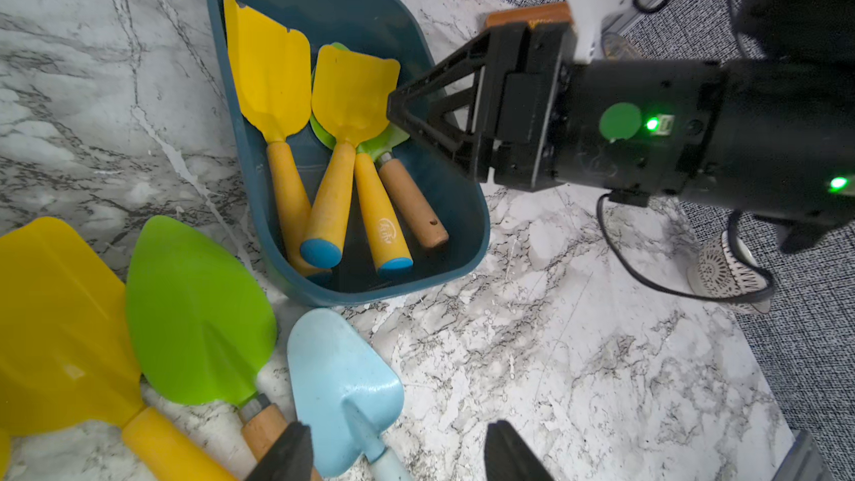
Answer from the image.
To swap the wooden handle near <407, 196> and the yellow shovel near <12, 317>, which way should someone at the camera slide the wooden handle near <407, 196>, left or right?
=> left
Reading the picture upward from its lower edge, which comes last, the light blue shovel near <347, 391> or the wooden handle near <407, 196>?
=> the wooden handle
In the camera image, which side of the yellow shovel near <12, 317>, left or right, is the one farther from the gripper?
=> left
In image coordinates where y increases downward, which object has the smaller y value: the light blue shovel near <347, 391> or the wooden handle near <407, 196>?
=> the wooden handle
